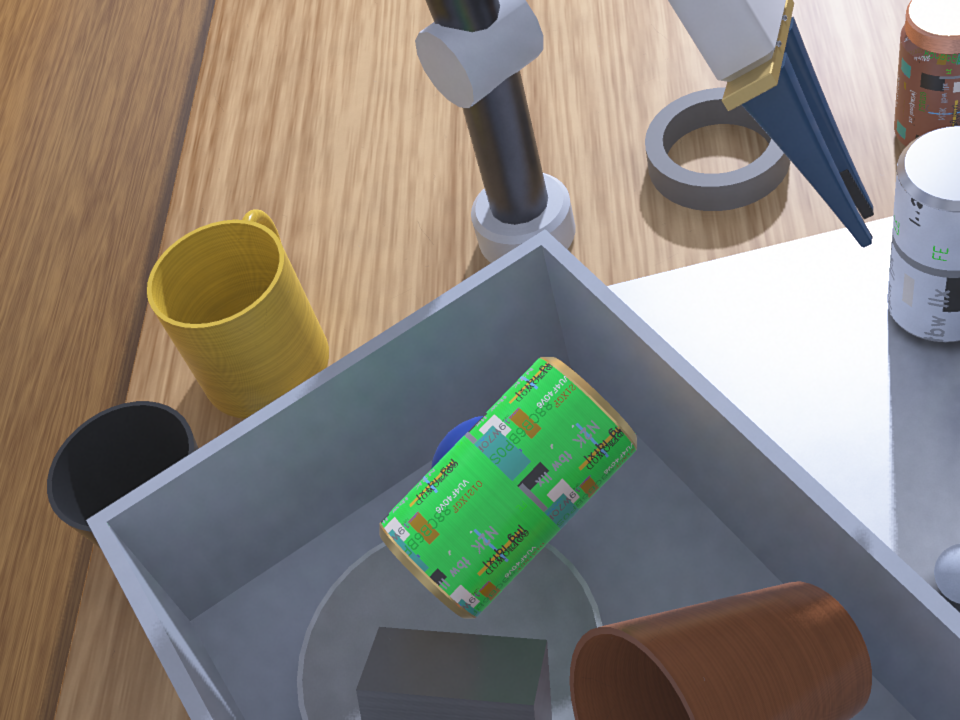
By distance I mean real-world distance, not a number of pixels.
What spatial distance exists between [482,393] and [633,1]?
428 mm

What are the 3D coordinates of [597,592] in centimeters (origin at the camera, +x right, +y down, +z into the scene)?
(6.6, 13.1, 71.1)

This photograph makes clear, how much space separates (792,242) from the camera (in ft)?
2.765

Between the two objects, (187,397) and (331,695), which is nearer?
(331,695)

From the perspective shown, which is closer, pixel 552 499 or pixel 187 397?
pixel 552 499

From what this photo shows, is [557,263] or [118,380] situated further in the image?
[118,380]

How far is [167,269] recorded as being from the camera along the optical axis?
2.698ft

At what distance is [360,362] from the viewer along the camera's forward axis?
0.698 m

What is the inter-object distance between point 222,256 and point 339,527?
20.7 cm

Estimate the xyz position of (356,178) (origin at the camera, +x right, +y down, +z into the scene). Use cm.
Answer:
(-9.5, -14.0, 97.4)

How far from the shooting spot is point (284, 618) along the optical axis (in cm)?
74.1

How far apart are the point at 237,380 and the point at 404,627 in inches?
8.05

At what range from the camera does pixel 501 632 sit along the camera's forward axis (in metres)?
0.703

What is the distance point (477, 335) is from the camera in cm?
74.0

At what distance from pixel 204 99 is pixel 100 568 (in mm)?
449

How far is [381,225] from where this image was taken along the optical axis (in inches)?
36.85

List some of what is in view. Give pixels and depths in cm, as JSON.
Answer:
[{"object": "mug", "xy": [247, 340], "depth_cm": 78.7}]

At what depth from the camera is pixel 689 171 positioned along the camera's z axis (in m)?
0.872
